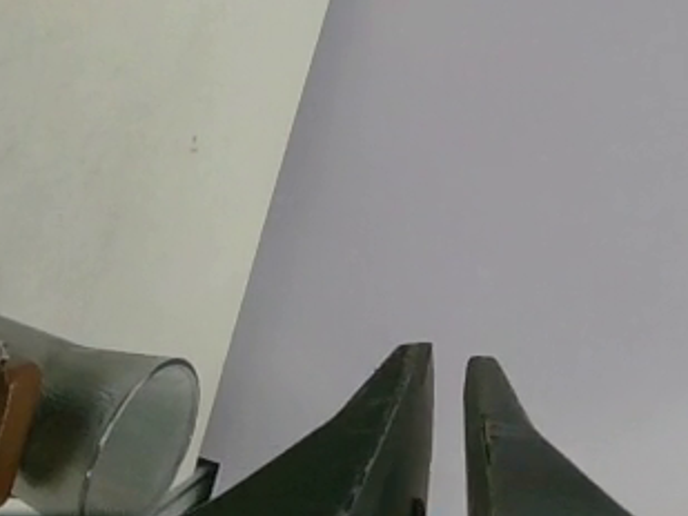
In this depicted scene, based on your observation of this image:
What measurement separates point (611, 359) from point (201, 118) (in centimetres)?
42.3

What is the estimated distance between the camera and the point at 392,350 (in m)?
0.842

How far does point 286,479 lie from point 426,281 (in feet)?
2.438

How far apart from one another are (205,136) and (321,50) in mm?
229

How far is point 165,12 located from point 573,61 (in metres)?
0.392

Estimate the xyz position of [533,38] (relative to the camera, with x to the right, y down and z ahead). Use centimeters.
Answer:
(17.3, -20.1, 78.7)

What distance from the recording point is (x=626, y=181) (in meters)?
0.773

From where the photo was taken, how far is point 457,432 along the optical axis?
0.337 ft

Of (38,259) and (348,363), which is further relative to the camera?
(348,363)

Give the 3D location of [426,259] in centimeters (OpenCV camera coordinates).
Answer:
(7.9, 0.1, 82.7)

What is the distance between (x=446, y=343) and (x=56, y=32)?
0.481 metres

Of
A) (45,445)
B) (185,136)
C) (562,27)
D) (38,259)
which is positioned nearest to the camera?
(45,445)

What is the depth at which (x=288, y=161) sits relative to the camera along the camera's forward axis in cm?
85.5

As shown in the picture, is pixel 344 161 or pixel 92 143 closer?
pixel 92 143

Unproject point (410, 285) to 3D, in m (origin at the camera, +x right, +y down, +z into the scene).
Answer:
(0.065, 0.026, 0.833)

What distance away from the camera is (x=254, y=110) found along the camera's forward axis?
719 millimetres

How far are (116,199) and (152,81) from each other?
0.076 metres

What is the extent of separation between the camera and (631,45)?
2.508 ft

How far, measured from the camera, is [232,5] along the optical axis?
2.046ft

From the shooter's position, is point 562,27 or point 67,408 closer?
point 67,408

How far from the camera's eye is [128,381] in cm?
34.6

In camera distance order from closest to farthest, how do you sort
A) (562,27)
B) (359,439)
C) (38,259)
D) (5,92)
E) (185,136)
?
(359,439)
(5,92)
(38,259)
(185,136)
(562,27)

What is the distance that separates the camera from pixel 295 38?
0.746m
